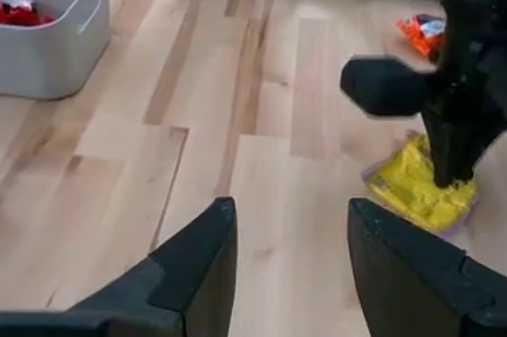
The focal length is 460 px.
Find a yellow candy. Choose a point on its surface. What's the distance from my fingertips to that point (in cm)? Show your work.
Where the fingertips would meet: pixel (294, 217), depth ≈ 11.0 cm
Yellow candy: pixel (434, 205), depth ≈ 33.6 cm
Ahead = object depth − fingertip depth = 33.6 − 11.0 = 22.6 cm
Right of the fingertips ≈ 12.5 cm
Down from the fingertips ≈ 3.1 cm
Straight-line distance = √(ahead² + right² + down²) = √(22.6² + 12.5² + 3.1²) = 26.0 cm
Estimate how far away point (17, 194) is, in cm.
34.1
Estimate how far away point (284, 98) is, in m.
0.43
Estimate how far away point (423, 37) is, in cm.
47.7
